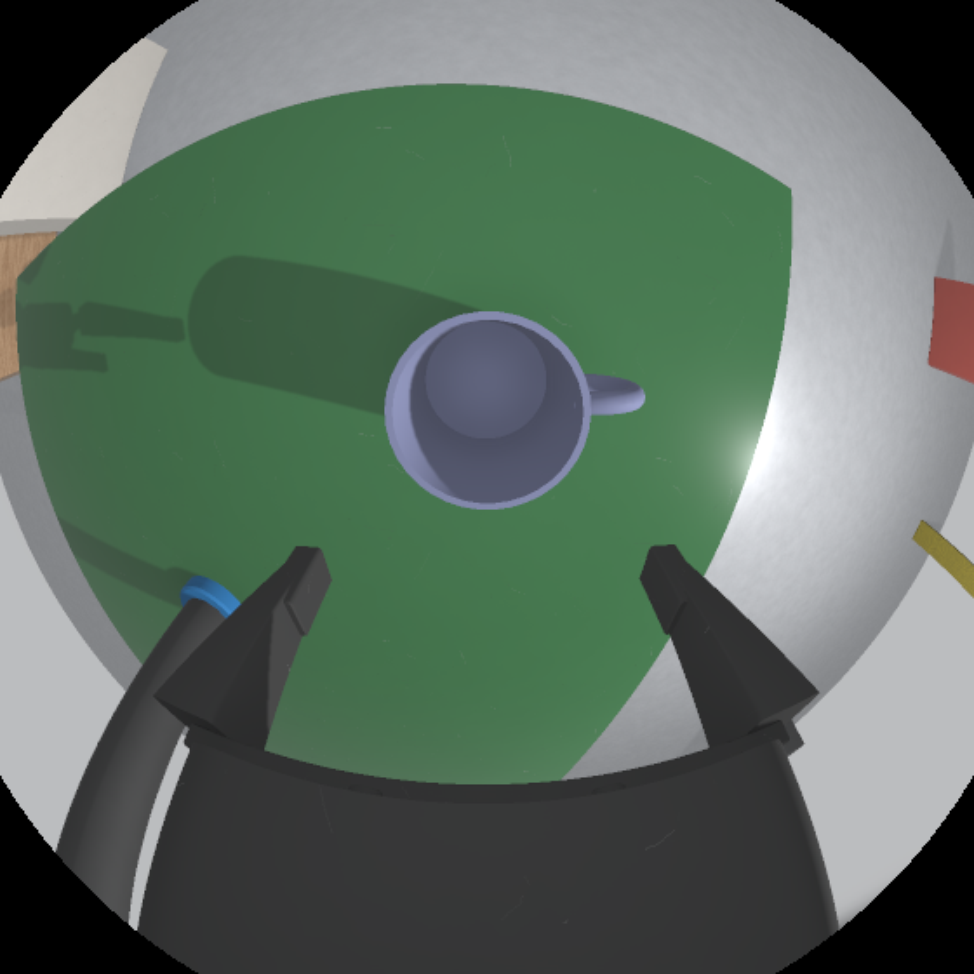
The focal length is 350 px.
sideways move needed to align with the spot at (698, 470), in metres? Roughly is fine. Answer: About 0.16 m to the right.
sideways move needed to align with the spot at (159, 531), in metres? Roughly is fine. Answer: About 0.34 m to the left.
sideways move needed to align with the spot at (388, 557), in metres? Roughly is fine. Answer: About 0.07 m to the left.
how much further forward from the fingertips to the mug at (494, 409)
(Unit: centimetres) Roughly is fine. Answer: Estimated 13 cm.
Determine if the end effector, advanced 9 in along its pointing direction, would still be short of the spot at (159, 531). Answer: no
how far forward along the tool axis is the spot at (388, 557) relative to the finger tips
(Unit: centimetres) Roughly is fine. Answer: 13 cm more.
